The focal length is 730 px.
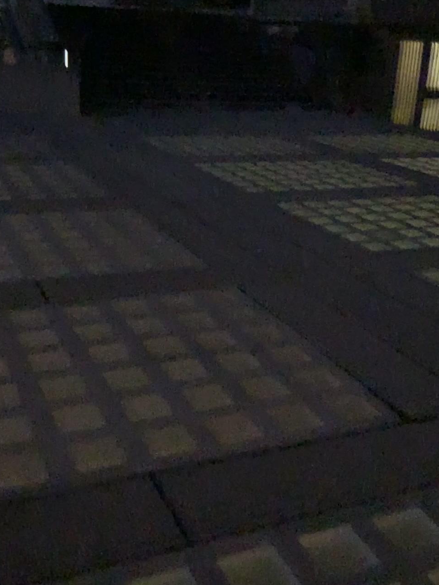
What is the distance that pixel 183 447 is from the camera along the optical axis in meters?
2.71

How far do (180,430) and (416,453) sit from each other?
0.90 meters

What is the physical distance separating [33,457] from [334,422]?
1173 mm

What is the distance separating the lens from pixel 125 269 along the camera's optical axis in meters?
4.59

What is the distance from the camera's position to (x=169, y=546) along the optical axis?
2.16 metres

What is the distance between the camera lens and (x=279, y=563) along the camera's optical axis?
2.11 m

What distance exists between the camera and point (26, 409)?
2.90 meters

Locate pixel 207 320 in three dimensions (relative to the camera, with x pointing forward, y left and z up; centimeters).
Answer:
(389, 6, -15)

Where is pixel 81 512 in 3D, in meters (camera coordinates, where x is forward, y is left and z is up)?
(2.29, 0.43, -0.69)

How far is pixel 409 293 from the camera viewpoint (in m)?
4.55

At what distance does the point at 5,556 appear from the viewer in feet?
6.79

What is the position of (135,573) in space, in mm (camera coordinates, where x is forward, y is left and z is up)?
(2056, 235, -792)

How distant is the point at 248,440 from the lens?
2.78 metres

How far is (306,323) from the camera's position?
394cm

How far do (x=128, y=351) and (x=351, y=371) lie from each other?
3.46 feet
